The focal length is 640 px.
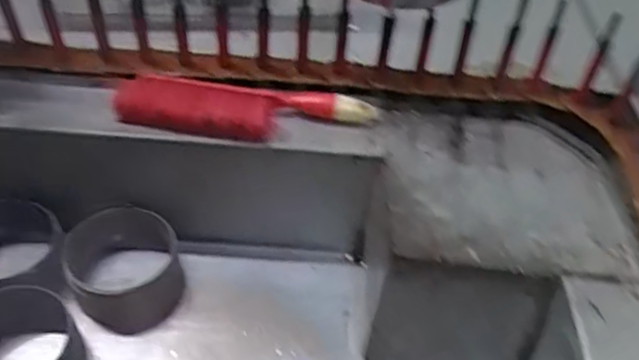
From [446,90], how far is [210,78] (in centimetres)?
30.8

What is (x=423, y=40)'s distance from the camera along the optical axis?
2.441ft

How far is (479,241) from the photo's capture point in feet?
2.182

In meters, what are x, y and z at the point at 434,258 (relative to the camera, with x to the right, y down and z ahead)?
(0.118, 0.081, 0.656)

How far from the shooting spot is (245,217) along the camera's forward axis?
0.867m

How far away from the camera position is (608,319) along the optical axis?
0.627 metres

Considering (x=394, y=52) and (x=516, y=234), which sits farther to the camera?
(x=394, y=52)

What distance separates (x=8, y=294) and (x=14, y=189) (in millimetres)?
158

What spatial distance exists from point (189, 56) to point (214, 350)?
37.7cm

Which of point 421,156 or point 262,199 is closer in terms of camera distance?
point 421,156

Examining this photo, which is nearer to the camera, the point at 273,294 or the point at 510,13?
the point at 510,13

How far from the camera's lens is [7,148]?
79.5 centimetres

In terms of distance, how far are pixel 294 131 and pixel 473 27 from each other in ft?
0.814

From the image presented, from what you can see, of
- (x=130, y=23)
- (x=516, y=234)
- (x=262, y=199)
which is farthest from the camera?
(x=130, y=23)

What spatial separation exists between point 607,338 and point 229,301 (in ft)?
1.489

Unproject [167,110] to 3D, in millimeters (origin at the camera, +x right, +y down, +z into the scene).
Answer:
(-183, -84, 769)

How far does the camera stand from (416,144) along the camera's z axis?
0.777 m

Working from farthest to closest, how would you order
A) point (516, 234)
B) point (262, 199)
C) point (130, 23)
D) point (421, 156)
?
point (130, 23) → point (262, 199) → point (421, 156) → point (516, 234)

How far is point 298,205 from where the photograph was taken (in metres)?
0.847

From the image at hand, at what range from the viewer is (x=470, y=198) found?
700mm

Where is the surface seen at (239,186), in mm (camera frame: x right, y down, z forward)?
(-104, 8, 834)

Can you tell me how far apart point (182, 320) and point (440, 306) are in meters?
0.330

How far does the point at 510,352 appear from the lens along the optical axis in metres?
0.711
